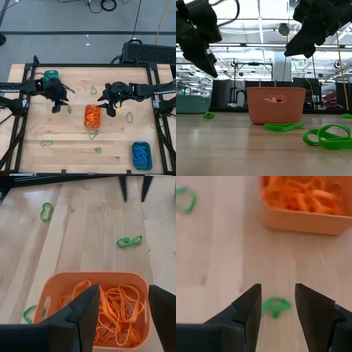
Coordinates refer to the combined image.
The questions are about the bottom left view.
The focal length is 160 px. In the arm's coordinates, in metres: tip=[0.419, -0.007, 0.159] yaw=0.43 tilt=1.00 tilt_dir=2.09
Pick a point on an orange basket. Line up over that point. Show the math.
Orange basket: at (141, 284)
Going straight down, the gripper lands at: (130, 333)
Gap right in the image ~ 0.021 m
Gap up in the image ~ 0.064 m
Image right, in the arm's axes = (cos(yaw), sin(yaw)) = (cos(0.43), sin(0.43)) = (0.909, 0.417)
Image up, in the arm's axes = (-sin(yaw), cos(yaw)) = (-0.417, 0.909)
Move = gap right * image right + gap up * image up = 0.021 * (0.909, 0.417) + 0.064 * (-0.417, 0.909) = (-0.008, 0.067) m
Goal = tip + move = (0.419, -0.007) + (-0.008, 0.067) = (0.411, 0.060) m
Distance to move = sqrt((-0.008)**2 + 0.067**2) = 0.067 m
Already lined up (within 0.02 m)? 0.067 >= 0.02, so no
